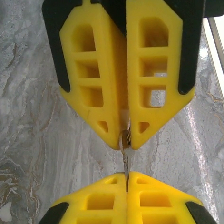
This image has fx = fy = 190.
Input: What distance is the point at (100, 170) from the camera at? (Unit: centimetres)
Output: 23.1
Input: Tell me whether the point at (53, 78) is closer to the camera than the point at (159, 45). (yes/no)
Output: No
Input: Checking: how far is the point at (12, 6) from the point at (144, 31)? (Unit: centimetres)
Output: 30.1
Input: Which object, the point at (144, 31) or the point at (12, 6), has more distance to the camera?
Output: point at (12, 6)
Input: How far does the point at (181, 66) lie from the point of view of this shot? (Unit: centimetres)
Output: 6.5
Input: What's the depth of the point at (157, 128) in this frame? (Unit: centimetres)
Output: 7.8
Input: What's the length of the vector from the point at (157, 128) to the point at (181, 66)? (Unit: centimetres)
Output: 2.7
